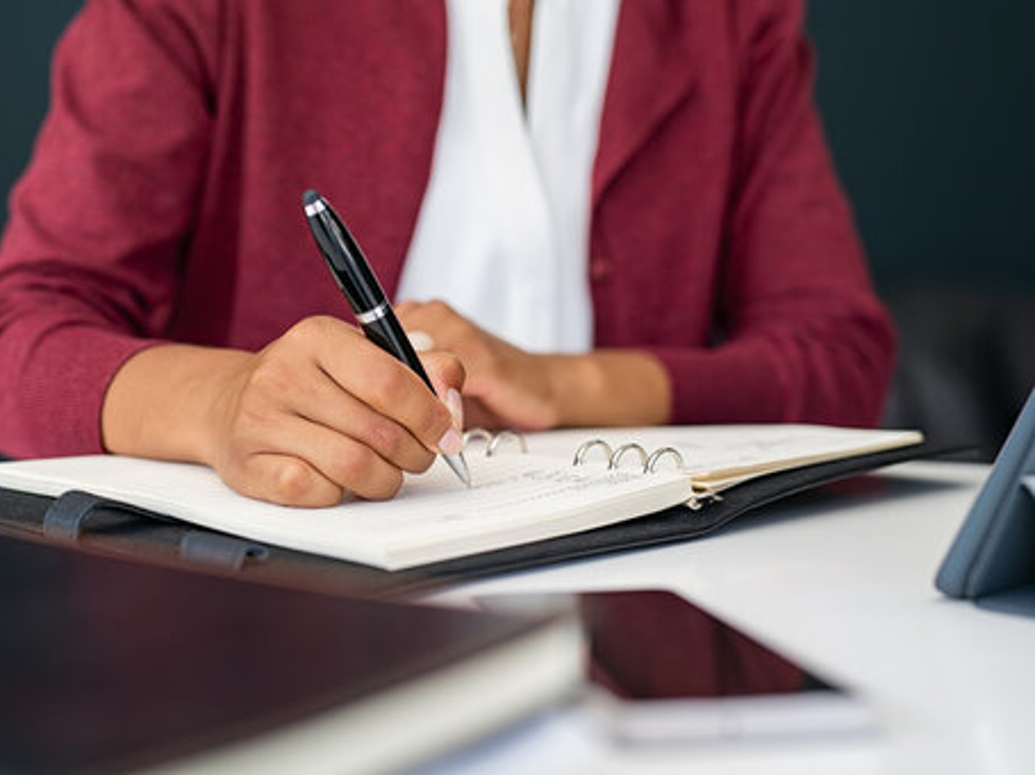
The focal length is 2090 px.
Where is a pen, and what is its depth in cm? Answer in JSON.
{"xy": [365, 296], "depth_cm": 67.1}
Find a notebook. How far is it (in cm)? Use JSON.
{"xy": [497, 494], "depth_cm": 67.3}
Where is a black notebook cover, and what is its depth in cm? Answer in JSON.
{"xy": [337, 571], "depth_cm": 60.3}
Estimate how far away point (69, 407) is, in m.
0.840
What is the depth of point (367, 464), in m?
0.663
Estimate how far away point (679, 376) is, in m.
0.969
